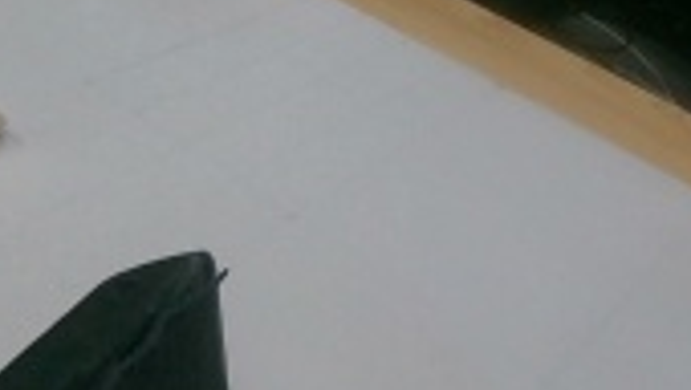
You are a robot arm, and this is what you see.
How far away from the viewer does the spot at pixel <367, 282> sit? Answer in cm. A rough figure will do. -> 33
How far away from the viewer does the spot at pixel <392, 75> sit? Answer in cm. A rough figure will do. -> 44
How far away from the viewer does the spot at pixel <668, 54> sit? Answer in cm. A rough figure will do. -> 189
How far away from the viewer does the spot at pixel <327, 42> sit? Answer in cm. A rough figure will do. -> 46
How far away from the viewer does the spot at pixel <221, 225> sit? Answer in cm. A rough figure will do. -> 34
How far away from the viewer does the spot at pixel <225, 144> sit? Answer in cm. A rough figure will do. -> 38
